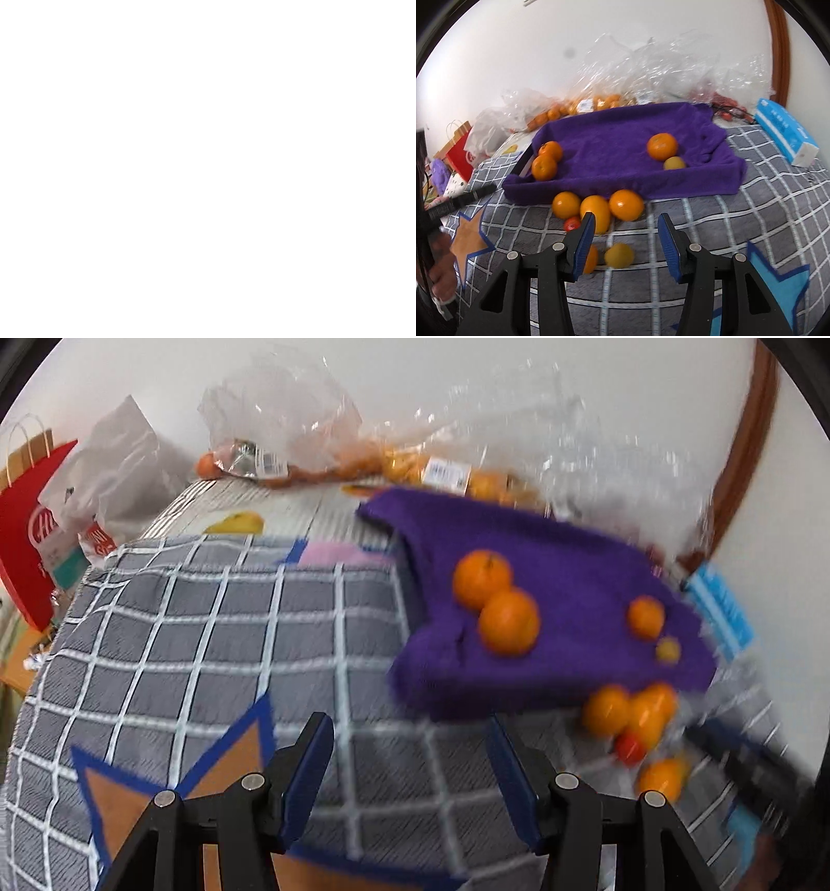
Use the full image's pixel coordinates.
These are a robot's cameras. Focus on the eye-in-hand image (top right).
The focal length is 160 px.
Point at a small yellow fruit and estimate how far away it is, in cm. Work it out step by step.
Location: (674, 163)
Edge pixels: (663, 164), (684, 161)
Apparent size = √((684 - 663)² + (164 - 161)²) = 21 px
True size ≈ 2.6 cm
Depth = focal length · true size / apparent size = 160 · 2.6 / 21 = 19.8 cm
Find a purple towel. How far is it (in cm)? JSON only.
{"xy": [618, 135], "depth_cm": 29.2}
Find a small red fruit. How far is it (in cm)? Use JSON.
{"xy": [571, 223], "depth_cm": 15.4}
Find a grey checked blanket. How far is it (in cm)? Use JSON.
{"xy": [739, 220], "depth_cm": 13.8}
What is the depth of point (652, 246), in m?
0.143
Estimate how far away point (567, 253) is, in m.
0.070
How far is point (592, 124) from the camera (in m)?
0.326
